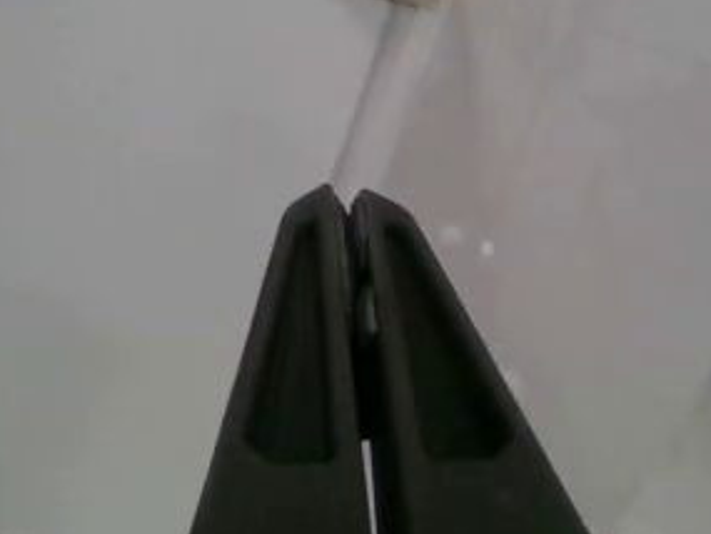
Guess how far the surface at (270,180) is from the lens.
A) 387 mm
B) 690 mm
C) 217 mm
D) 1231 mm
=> B
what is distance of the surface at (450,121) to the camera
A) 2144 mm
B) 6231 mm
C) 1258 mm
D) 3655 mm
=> C
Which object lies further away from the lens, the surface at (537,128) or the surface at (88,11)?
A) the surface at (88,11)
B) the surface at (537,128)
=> B
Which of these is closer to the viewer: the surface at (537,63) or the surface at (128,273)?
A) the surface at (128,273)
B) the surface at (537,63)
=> A
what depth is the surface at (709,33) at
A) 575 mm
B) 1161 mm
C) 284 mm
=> B
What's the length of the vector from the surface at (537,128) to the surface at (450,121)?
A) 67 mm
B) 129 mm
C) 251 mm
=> B
